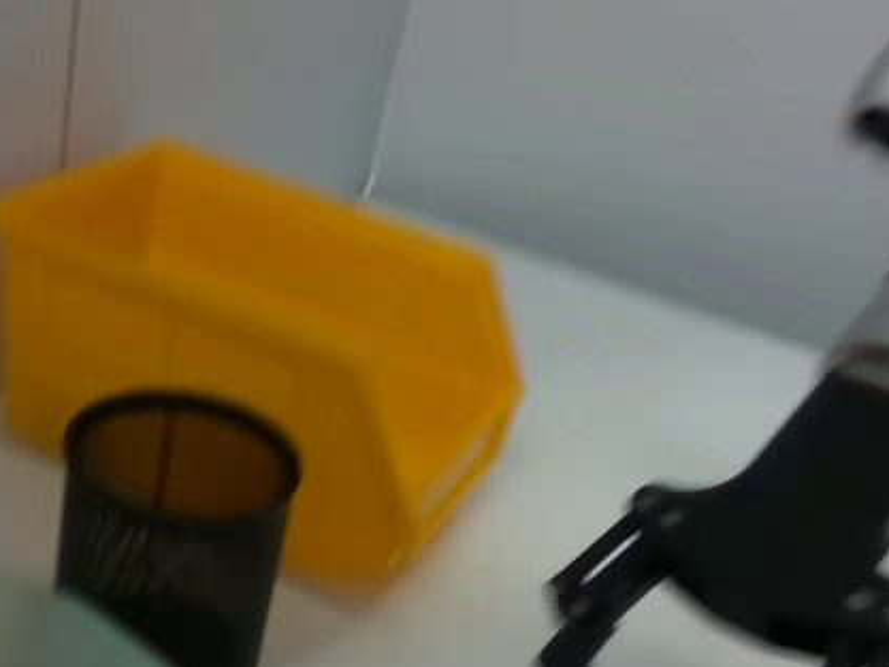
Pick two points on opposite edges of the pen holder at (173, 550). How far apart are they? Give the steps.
Physical span ≈ 7.5 cm
Edge pixels: (61, 536), (273, 584)
Apparent span = √((273 − 61)² + (584 − 536)²) = 217 px
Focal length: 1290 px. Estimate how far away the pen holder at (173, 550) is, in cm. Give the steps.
Depth = focal length × physical span ÷ apparent span = 1290 × 7.5 ÷ 217 = 44.6 cm
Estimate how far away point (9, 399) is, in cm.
60.6
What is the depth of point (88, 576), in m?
0.437
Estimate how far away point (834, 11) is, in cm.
85.6
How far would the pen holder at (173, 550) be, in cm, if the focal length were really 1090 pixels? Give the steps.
Depth = focal length × physical span ÷ apparent span = 1090 × 7.5 ÷ 217 = 37.7 cm
